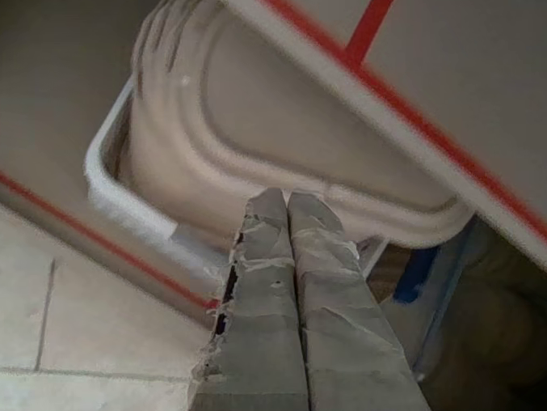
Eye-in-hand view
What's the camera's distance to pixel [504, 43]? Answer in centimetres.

about 28.0 centimetres

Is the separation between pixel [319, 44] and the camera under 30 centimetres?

yes

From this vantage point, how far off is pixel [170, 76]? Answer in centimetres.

about 30.7 centimetres

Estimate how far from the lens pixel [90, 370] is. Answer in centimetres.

about 61.7 centimetres

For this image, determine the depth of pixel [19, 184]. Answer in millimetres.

about 544 millimetres

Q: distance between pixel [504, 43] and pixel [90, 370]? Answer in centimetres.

about 55.6 centimetres

